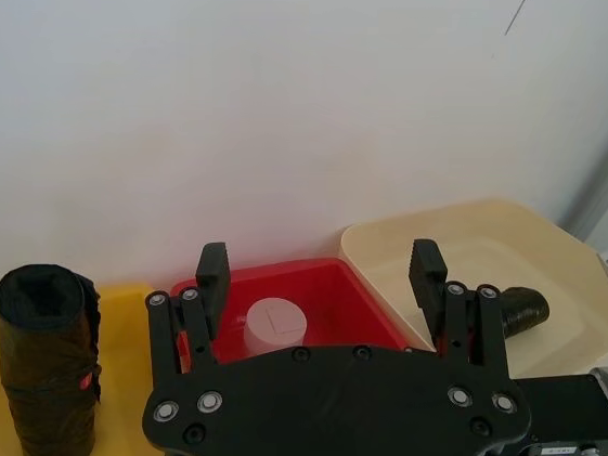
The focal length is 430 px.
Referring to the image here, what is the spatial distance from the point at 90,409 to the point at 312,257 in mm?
282

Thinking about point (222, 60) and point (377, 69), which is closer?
point (222, 60)

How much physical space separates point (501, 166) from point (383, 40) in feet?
1.138

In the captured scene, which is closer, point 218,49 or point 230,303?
point 218,49

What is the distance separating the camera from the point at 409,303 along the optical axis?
54.4cm

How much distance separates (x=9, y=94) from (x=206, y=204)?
0.530 ft

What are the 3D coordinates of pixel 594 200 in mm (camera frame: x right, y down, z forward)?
(615, -57, 886)

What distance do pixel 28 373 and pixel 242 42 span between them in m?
0.243

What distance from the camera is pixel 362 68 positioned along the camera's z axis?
1.238 ft

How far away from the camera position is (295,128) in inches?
14.73

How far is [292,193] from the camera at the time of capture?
0.420 metres

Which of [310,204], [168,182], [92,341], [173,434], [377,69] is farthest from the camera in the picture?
[310,204]

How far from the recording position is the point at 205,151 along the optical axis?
335 mm

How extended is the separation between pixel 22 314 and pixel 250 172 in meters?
0.207

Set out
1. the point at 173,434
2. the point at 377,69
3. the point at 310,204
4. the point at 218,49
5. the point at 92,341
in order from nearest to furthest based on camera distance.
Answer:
the point at 173,434 < the point at 92,341 < the point at 218,49 < the point at 377,69 < the point at 310,204

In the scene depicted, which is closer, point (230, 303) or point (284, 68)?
point (284, 68)

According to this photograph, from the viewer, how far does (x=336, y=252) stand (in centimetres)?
52.2

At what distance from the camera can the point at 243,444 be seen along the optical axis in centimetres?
9.7

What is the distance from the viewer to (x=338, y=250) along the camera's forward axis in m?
0.522

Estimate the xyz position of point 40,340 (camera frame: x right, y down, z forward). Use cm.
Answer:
(-13.0, 5.6, 21.2)

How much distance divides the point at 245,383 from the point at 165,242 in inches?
10.80

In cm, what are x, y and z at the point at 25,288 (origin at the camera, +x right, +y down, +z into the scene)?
(-14.9, 3.2, 22.8)

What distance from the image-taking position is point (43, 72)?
243 mm
